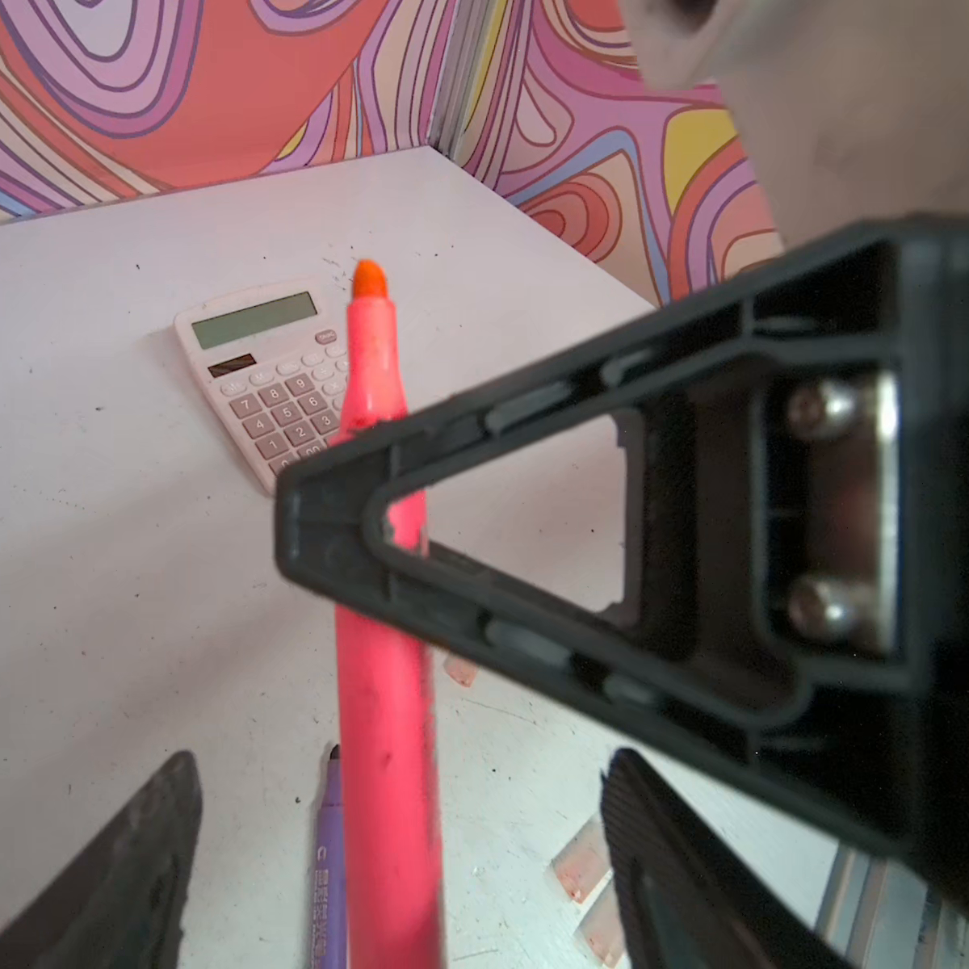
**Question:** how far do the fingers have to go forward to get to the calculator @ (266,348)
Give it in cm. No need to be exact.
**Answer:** 33

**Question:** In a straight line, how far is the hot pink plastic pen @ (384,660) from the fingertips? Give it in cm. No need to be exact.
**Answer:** 3

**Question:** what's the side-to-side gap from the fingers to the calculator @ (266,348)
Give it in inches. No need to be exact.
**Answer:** left 4

